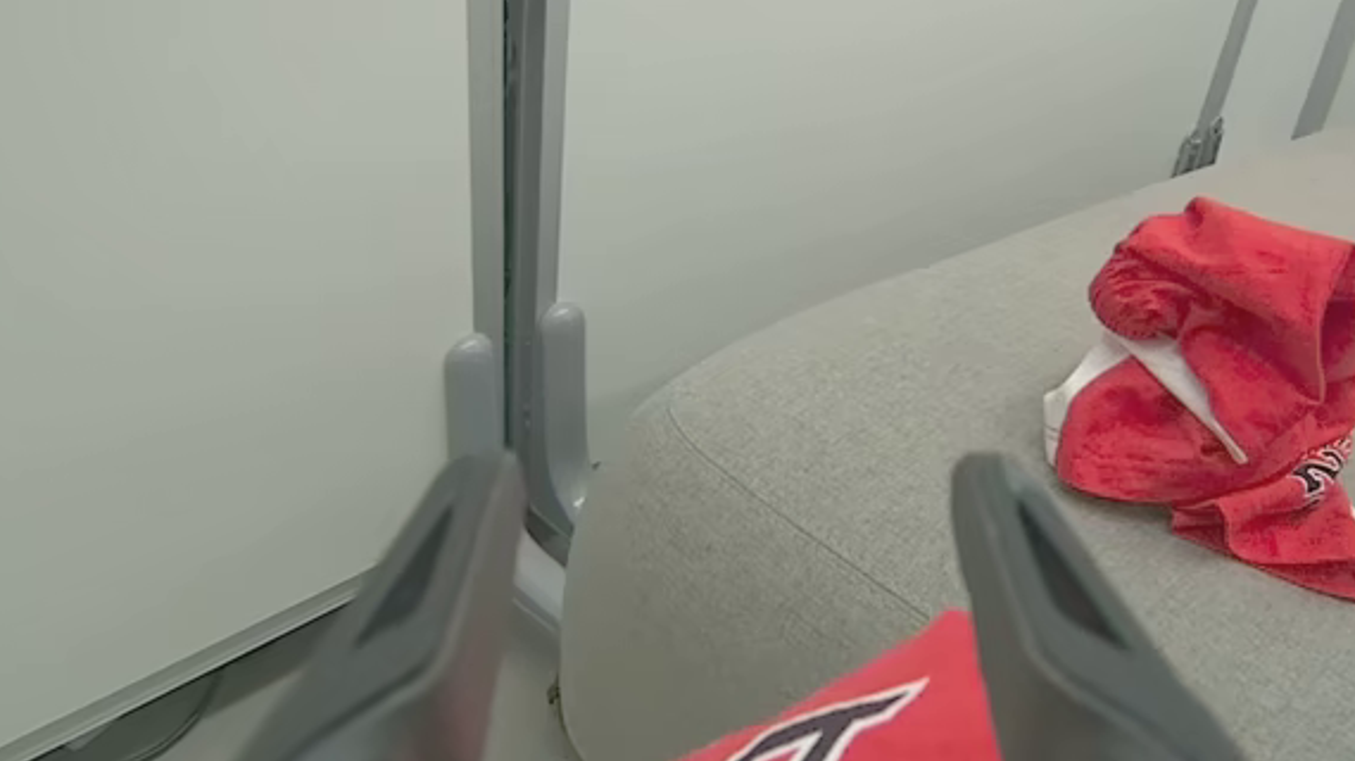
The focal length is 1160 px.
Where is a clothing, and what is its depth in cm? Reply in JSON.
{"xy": [1206, 412], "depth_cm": 46.7}
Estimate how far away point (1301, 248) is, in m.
0.45
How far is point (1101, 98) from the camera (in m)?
1.29
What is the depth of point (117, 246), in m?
0.59
